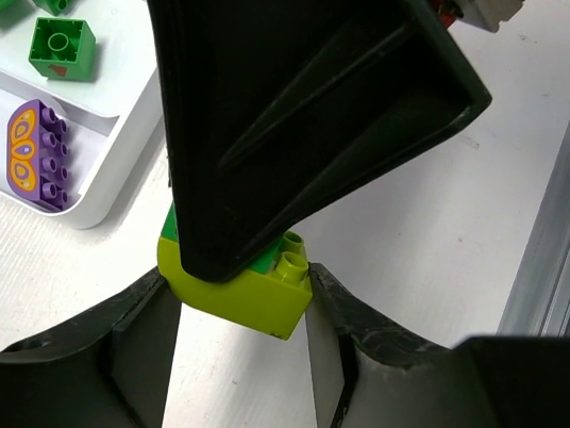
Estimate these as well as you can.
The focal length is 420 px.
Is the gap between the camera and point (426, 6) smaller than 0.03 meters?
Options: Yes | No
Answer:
No
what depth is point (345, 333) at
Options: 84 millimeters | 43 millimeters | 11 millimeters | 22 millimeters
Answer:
84 millimeters
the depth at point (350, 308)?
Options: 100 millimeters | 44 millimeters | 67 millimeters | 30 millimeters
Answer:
100 millimeters
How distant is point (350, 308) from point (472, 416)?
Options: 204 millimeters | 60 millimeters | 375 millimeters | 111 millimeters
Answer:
60 millimeters
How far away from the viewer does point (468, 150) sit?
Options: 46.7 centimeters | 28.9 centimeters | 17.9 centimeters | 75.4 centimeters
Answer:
28.9 centimeters
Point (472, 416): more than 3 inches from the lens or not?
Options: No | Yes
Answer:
No
